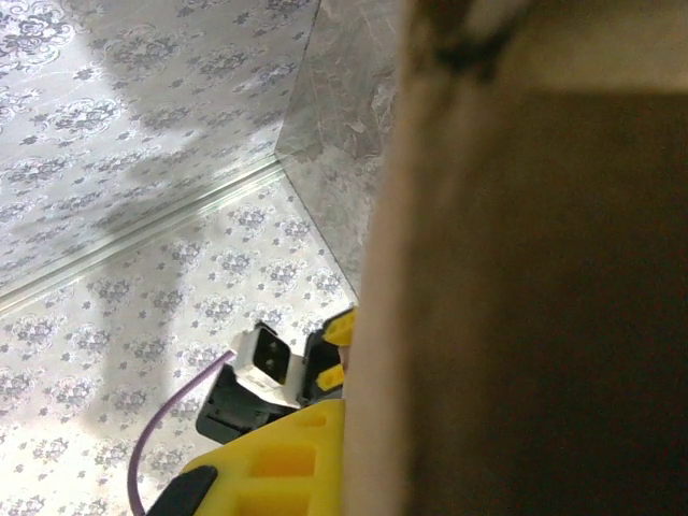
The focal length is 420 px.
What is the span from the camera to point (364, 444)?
0.07 metres

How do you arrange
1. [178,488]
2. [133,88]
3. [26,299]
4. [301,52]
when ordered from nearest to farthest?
[178,488]
[133,88]
[301,52]
[26,299]

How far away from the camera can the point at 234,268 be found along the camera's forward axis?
0.76 meters

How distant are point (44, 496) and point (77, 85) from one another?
0.65 metres

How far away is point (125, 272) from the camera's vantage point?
70.6cm

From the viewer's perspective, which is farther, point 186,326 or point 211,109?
point 186,326

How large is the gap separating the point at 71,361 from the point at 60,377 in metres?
0.03

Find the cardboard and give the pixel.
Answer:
[517, 268]

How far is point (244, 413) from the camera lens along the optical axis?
40.5cm

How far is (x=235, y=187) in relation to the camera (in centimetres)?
75.7

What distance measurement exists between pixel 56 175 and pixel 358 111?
31.1cm

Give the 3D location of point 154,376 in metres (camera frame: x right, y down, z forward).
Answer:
(-0.321, 0.199, 0.701)

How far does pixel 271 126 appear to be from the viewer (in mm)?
620

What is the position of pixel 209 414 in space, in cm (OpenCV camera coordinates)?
(-13.2, 15.1, 40.6)

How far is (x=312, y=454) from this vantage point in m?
0.07

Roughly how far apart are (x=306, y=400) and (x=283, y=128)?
441mm

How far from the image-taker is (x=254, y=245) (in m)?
0.77

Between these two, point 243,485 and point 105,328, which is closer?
point 243,485
